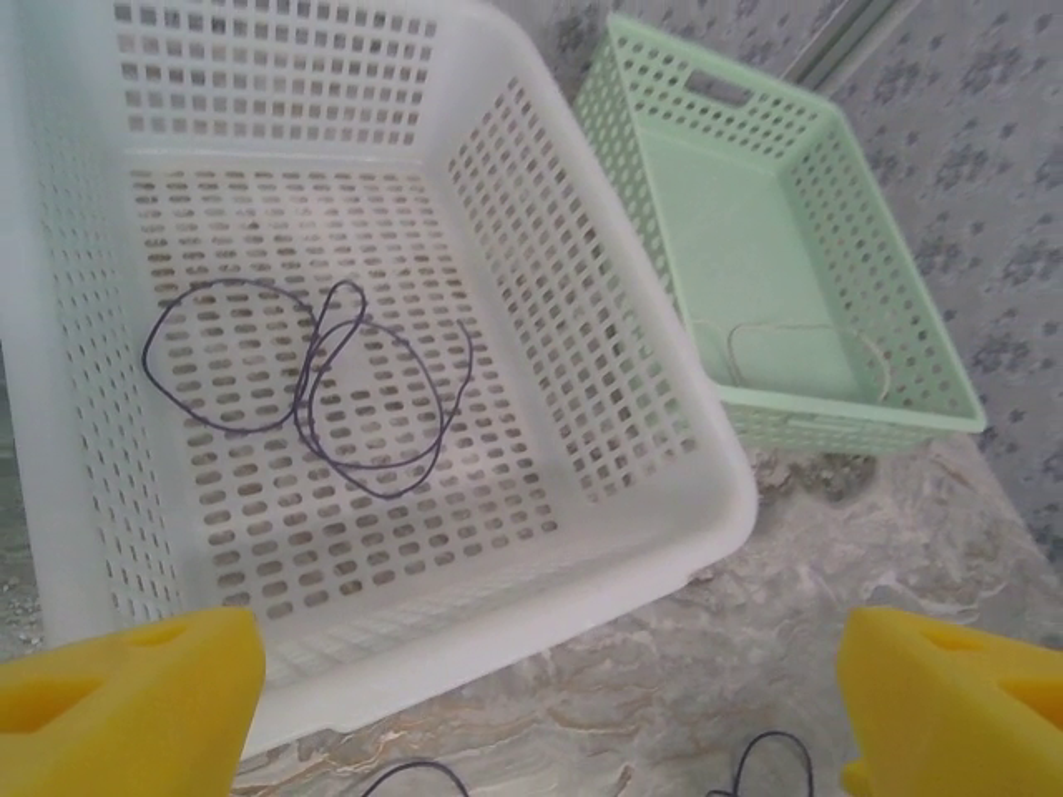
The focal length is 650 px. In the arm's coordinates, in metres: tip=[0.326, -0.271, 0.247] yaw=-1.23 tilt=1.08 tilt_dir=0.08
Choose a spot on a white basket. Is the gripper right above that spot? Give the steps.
White basket: pixel (304, 145)
Spot straight below the gripper: (363, 730)
Error right in the image ≈ -0.070 m
Error up in the image ≈ 0.323 m
Image right, in the arm's axes = (cos(yaw), sin(yaw)) = (cos(-1.23), sin(-1.23)) = (0.334, -0.942)
Image up, in the arm's axes = (-sin(yaw), cos(yaw)) = (0.942, 0.334)
Move = error right × image right + error up × image up = -0.070 × (0.334, -0.942) + 0.323 × (0.942, 0.334) = (0.281, 0.174) m
Target = tip + move = (0.326, -0.271) + (0.281, 0.174) = (0.607, -0.097) m
Distance to move = √(0.281² + 0.174²) = 0.331 m
Lined up (within 0.02 m)? 0.331 ≥ 0.02, so no
